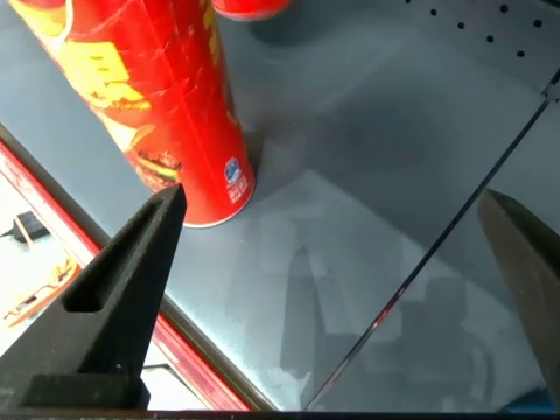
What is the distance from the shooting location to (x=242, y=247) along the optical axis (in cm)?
24.9

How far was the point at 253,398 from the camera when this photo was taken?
208 millimetres

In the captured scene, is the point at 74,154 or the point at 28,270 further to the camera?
the point at 28,270

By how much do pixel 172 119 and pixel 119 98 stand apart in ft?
0.07

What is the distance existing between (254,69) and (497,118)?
20.0 cm

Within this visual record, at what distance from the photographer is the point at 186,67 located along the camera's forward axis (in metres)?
0.15

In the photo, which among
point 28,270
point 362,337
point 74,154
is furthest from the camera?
point 28,270

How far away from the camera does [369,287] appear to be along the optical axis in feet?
0.75

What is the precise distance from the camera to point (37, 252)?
1142 mm

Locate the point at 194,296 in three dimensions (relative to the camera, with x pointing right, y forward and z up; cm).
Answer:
(-5.2, 23.8, -5.3)

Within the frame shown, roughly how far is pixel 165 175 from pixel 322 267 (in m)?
0.11

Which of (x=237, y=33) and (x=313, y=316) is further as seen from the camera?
(x=237, y=33)

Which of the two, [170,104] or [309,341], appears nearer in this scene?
[170,104]

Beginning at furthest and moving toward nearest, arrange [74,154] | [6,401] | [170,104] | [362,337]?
1. [74,154]
2. [362,337]
3. [170,104]
4. [6,401]

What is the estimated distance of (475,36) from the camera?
0.938 ft

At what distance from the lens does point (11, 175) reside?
0.30 metres

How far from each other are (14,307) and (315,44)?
1.13 meters

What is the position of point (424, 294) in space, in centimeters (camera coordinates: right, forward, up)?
(8.7, 22.3, -5.1)

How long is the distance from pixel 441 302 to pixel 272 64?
0.23 m

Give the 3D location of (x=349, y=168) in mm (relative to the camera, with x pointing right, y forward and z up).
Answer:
(50, 270, 30)

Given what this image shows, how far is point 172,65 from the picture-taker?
0.14 meters

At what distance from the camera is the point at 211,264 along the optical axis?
246mm

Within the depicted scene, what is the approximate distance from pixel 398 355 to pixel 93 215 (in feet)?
0.72
